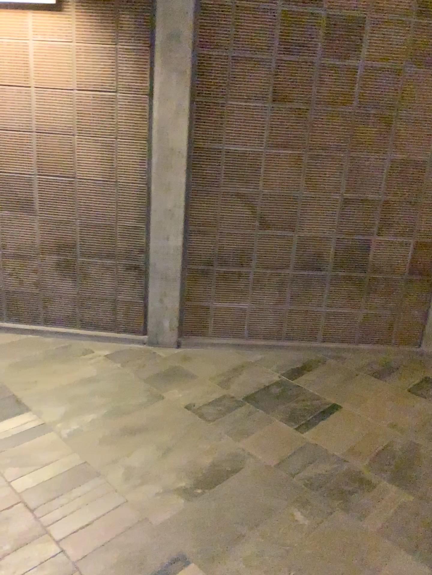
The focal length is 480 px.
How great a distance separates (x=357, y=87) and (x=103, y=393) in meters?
2.27

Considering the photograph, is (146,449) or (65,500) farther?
(146,449)

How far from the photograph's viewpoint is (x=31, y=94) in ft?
9.30

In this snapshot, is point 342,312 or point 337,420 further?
point 342,312

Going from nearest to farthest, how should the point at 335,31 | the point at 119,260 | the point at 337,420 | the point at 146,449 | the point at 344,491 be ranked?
the point at 344,491 < the point at 146,449 < the point at 337,420 < the point at 335,31 < the point at 119,260

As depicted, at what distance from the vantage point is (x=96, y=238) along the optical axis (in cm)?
305

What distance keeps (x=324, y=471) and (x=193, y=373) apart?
1.04 meters

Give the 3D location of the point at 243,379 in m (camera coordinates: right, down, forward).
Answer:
(0.17, 0.59, 2.88)

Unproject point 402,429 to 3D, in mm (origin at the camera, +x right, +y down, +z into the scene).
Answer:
(974, 768, 2484)

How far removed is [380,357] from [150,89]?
2.27 metres

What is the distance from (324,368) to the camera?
3082mm

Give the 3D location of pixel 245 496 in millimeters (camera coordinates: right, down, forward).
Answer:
(122, 871, 1934)

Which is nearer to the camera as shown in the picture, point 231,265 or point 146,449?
point 146,449

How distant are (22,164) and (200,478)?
7.00 ft

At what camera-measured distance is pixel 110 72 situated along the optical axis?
2.76 m

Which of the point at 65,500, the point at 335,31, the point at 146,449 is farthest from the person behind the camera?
the point at 335,31

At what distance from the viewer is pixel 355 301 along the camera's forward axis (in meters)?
3.21

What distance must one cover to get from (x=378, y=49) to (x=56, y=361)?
8.66 feet

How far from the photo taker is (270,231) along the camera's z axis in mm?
3035

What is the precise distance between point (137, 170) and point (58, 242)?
0.70 meters

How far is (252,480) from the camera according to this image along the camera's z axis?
2.03 m

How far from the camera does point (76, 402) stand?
2504 millimetres

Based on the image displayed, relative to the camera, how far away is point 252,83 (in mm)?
2770
